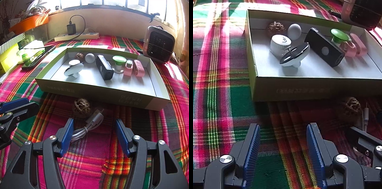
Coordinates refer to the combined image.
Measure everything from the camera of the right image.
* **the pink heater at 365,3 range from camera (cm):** 32.6
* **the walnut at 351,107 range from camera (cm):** 15.9
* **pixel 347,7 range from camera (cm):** 34.8
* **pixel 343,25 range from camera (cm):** 28.0
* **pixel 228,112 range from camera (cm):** 14.9
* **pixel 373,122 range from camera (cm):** 18.8
